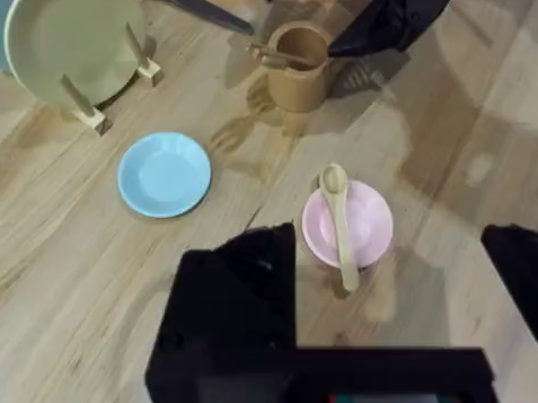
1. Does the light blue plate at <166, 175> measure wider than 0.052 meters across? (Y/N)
Y
